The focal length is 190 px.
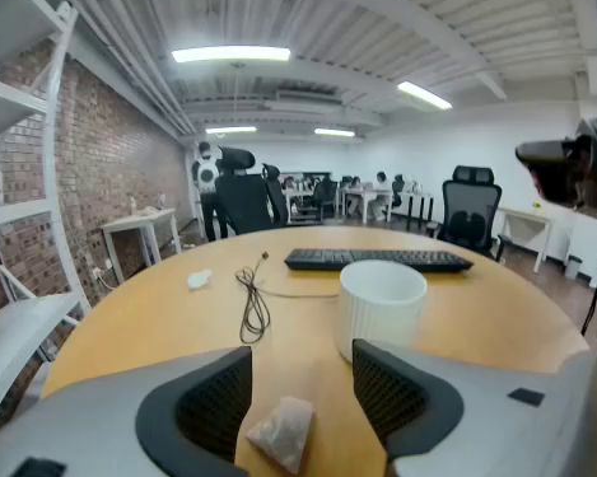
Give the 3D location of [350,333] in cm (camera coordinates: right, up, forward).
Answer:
(5.1, -9.4, 17.2)

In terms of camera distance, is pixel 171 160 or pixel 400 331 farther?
pixel 171 160

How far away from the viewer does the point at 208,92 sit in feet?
9.488

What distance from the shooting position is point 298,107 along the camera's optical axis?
3.453 m

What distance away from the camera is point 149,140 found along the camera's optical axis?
2448 millimetres

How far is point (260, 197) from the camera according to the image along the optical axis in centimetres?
141.8

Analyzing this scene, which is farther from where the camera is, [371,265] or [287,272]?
[287,272]

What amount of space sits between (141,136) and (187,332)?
331.8cm

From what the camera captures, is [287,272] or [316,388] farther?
[287,272]

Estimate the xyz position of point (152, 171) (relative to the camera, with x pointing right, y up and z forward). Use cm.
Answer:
(-230.6, 110.6, 257.2)

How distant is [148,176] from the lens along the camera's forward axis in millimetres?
2451

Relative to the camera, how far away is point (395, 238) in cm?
63.3

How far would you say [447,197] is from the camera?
4.495 feet

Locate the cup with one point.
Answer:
(382, 302)

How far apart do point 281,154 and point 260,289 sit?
520.3cm

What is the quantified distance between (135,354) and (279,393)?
0.662 feet

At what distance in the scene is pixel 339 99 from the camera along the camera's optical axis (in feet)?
11.106

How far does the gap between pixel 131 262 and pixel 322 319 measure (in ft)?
8.355
